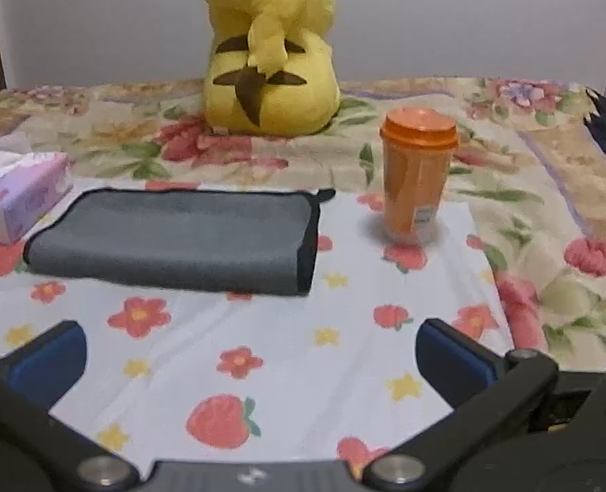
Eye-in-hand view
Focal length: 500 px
Query: From the camera's viewpoint, is point (412, 86) closer in than point (141, 235)?
Result: no
Query: I want the one farther from the camera, point (159, 167) or point (46, 114).
Result: point (46, 114)
Query: Tell me how far into the scene point (231, 368) sits, measured from the camera. Use centimetres. Number only.
Result: 38.1
Query: How far does the camera sit from point (160, 416)? Use centimetres. Number only.
Result: 33.6
Query: Estimate the camera's range to point (442, 414). Use centimetres. Number only.
Result: 34.1
